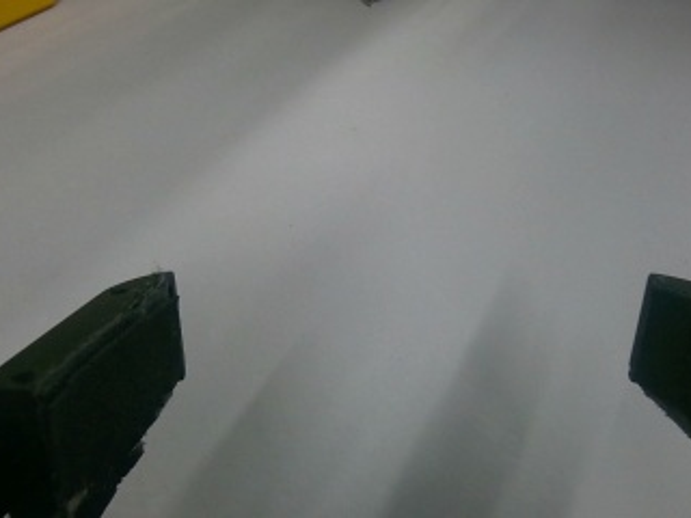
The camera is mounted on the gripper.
Distance, the spot at pixel (346, 314) to the spot at pixel (150, 491)? [meters] Digits only.

0.067

From where this photo was taken, how far away is the spot at pixel (150, 491)? [meters] Digits only.

0.113

If I'm looking through this camera, how far away is the spot at pixel (376, 80)? [meters] Digits only.

0.200

I want to know how far the spot at pixel (346, 314) is from the camera. [meters] Digits only.

0.141

What is the depth value of the spot at pixel (566, 450)? [meters] Digits only.

0.124

Distance to the spot at pixel (581, 29) exceeds distance to the spot at pixel (348, 247) by how much? [meters] Digits only.

0.082

If I drew a straight line from the spot at pixel (566, 450) to the spot at pixel (348, 247), how long would it be? [meters] Digits only.

0.086

Camera-to-spot at pixel (428, 344) range? [meters] Digits only.

0.138

